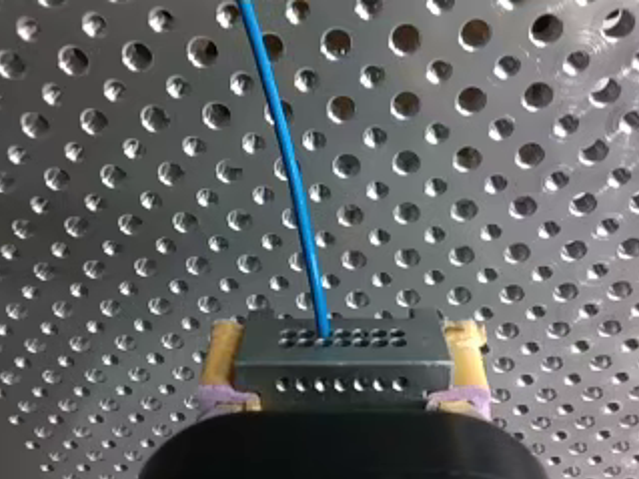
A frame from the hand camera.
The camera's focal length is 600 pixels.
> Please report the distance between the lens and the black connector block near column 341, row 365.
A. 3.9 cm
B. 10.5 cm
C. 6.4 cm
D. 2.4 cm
B. 10.5 cm
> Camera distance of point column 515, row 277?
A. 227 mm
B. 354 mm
A. 227 mm
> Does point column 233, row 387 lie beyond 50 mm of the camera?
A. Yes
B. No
A. Yes
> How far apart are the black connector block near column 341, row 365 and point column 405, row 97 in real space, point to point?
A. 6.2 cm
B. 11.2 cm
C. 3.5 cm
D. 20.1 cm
B. 11.2 cm
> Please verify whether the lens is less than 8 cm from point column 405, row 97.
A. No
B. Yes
A. No
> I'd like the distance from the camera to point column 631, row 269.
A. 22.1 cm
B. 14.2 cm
A. 22.1 cm
